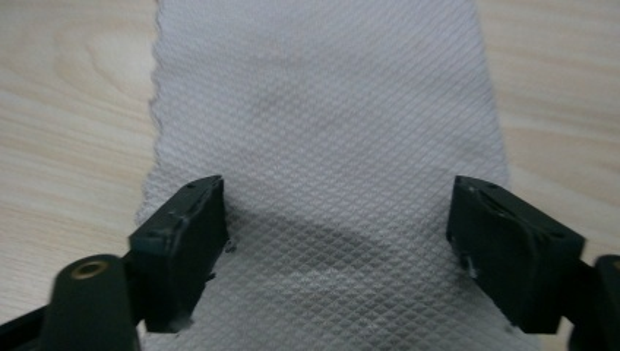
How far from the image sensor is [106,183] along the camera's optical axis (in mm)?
117

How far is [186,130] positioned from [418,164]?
0.09 meters

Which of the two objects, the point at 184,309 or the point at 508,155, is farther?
the point at 508,155

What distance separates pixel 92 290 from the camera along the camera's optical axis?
2.18 inches

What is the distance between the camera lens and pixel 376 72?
0.12 m

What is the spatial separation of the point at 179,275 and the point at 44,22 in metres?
0.14

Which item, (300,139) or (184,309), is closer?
(184,309)

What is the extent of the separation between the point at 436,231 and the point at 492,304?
1.03 inches

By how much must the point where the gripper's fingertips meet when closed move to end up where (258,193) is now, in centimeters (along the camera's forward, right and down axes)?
(0.2, -2.7, 0.0)

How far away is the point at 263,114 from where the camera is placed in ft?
0.40

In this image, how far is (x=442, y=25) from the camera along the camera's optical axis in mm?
127

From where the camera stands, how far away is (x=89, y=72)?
0.417ft

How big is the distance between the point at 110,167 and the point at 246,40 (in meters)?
0.07

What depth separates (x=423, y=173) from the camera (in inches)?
4.53

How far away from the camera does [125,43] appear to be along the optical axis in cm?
12.9

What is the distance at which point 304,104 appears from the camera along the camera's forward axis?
0.399 ft

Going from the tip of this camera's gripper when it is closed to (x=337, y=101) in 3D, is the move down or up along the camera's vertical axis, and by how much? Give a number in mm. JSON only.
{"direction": "up", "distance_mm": 35}

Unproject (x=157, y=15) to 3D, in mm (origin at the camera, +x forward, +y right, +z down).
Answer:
(132, -64, -67)

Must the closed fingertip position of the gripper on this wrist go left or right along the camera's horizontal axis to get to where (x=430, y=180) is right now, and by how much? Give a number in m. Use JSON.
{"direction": "right", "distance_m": 0.035}

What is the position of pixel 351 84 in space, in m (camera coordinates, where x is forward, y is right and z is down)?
(0.123, 0.016, -0.035)

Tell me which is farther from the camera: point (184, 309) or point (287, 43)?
point (287, 43)

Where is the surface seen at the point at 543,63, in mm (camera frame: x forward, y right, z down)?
(123, 91, -44)

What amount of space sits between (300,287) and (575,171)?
0.349 ft

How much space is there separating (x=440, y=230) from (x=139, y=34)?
0.457ft

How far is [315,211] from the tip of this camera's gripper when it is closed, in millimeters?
9
